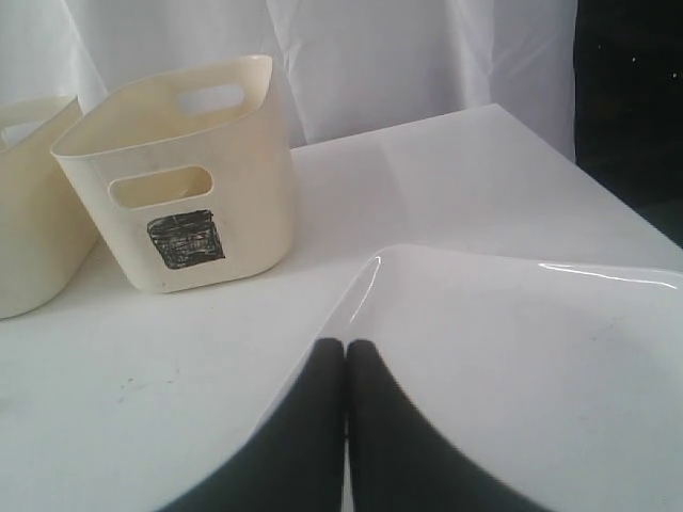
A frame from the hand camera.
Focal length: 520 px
In this image, the spot at pixel [232, 44] is behind the square bin seen at [181, 177] by roughly 0.184 m.
The camera is separated from the spot at pixel [574, 166] by 0.571 m.
The spot at pixel [64, 372] is at a depth of 0.420 m.
The spot at pixel [542, 173] lies at roughly 0.570 m from the camera.
Between the spot at pixel [52, 288] and the spot at pixel [375, 86], the more distant from the lens is the spot at pixel [375, 86].
The spot at pixel [58, 57] has a depth from the camera of 0.706 m.
